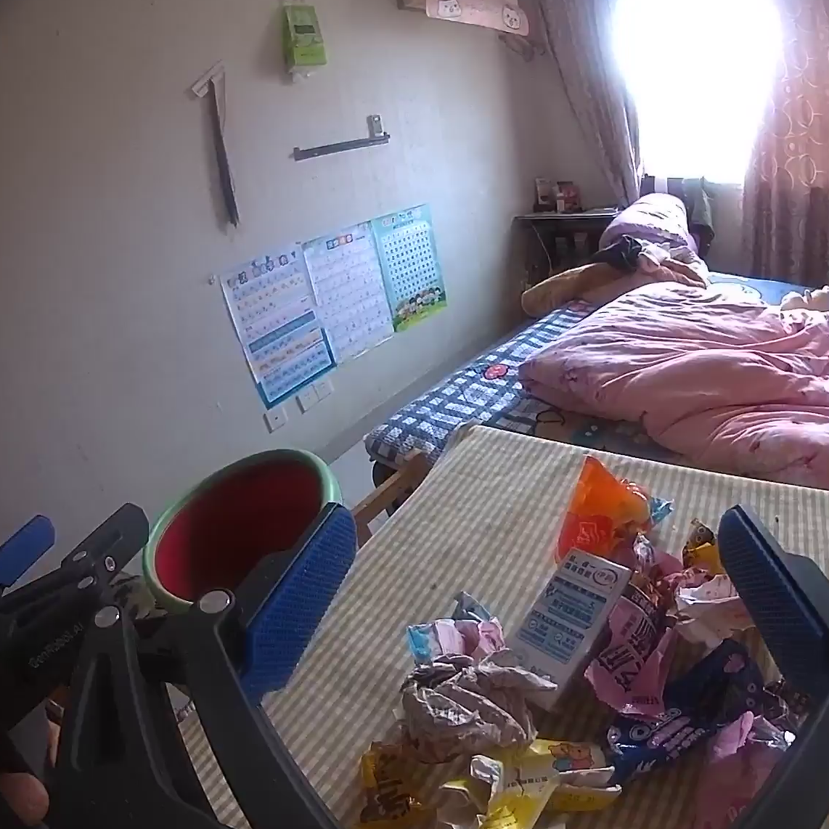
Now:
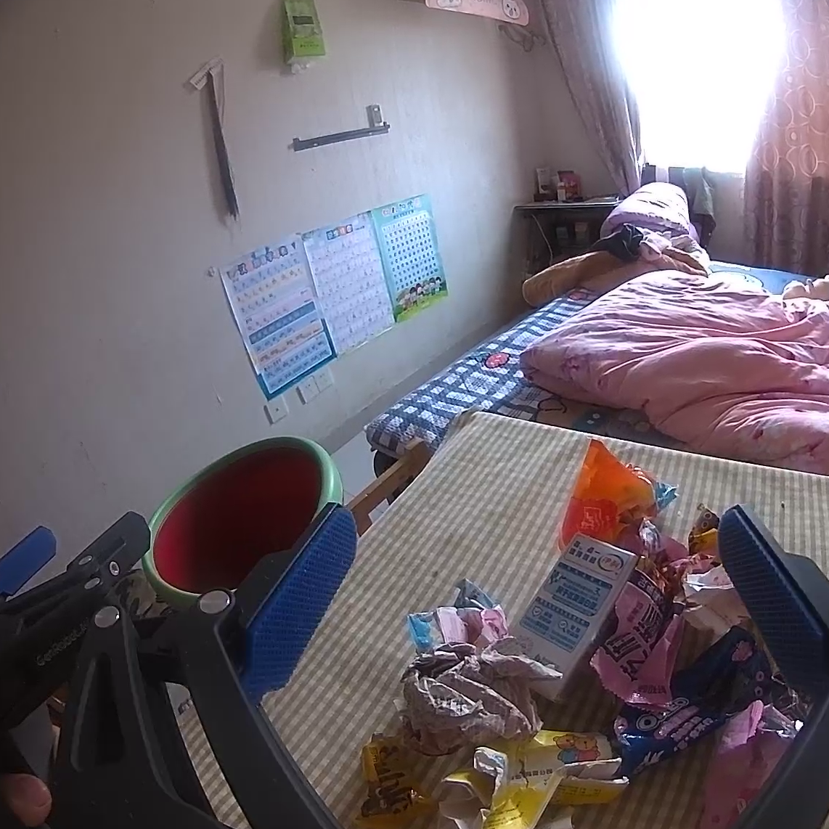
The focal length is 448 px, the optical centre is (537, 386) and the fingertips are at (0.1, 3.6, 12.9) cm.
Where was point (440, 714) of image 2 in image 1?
[438, 723]
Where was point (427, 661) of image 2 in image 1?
[426, 672]
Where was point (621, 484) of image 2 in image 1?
[616, 499]
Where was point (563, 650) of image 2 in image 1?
[558, 661]
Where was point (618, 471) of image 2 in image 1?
[614, 487]
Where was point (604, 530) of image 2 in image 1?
[599, 544]
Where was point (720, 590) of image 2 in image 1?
[712, 604]
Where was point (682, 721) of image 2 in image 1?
[675, 731]
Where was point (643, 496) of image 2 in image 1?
[638, 511]
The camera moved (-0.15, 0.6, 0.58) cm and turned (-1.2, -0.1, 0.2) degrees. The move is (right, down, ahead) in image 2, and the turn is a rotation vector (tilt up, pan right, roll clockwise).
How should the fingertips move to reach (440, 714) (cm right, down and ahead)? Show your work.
In image 1: (438, 723)
Lens distortion: too large to triangulate
Depth by eye ≈ 17.6 cm
Right of the camera ≈ -4.9 cm
Down from the camera ≈ 16.5 cm
From the fingertips = (right, down, depth) − fingertips = (-4.9, 16.5, 17.6) − (0.1, 3.6, 12.9) = (-5.0, 12.9, 4.7) cm
Between the fingers? no
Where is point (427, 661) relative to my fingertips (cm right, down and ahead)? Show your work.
In image 1: (426, 672)
Lens distortion: too large to triangulate
Depth by eye ≈ 20.5 cm
Right of the camera ≈ -5.9 cm
Down from the camera ≈ 15.0 cm
From the fingertips = (right, down, depth) − fingertips = (-5.9, 15.0, 20.5) − (0.1, 3.6, 12.9) = (-6.0, 11.4, 7.6) cm
Between the fingers? no
